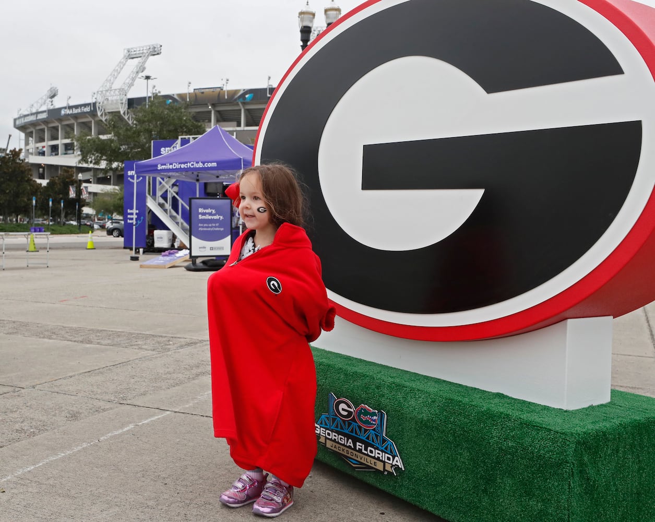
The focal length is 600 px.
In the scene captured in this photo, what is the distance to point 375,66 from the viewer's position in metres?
2.88

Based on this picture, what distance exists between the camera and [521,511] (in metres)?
2.03

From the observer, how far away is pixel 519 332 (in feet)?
7.50

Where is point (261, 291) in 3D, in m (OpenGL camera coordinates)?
(-0.26, -0.12, -2.35)

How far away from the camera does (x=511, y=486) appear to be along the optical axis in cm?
206

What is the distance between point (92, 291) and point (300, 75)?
7.83m

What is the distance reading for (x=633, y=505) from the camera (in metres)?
2.17

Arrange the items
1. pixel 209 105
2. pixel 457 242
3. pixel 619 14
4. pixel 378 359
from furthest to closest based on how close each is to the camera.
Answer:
pixel 209 105 → pixel 378 359 → pixel 457 242 → pixel 619 14

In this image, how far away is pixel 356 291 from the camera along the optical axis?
295cm

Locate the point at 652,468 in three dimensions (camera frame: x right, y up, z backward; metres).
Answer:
(1.21, -0.77, -2.22)

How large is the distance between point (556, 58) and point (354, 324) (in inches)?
60.7

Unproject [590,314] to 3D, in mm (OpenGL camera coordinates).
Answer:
(978, -199, -2219)

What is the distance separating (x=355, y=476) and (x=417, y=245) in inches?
43.3

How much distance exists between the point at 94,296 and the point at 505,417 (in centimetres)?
842

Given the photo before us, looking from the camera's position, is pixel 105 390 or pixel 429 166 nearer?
pixel 429 166

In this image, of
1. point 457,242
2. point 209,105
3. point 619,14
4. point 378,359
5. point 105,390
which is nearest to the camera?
point 619,14

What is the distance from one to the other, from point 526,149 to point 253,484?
179 cm

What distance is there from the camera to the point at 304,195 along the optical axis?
10.5ft

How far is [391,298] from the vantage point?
9.09 ft

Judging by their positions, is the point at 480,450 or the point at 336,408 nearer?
the point at 480,450

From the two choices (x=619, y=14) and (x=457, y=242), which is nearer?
(x=619, y=14)

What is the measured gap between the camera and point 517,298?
2275mm

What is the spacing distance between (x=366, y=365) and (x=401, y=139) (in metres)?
1.09
